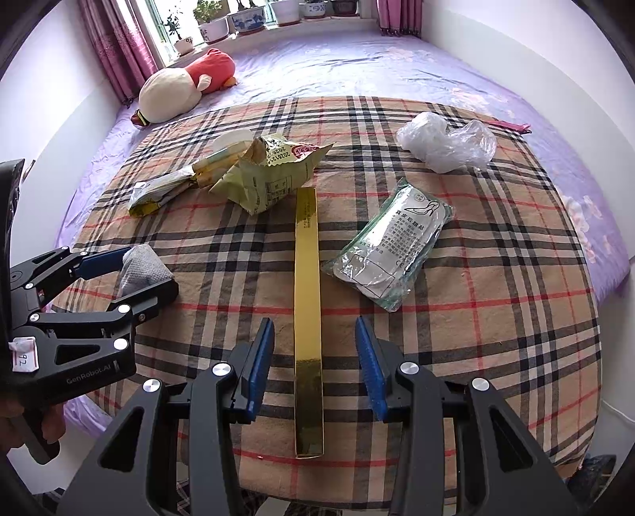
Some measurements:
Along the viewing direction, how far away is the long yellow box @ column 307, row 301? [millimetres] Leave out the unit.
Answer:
125
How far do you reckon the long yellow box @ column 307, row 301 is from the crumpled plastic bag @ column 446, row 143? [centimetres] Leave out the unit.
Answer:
15
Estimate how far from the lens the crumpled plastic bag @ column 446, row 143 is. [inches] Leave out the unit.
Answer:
6
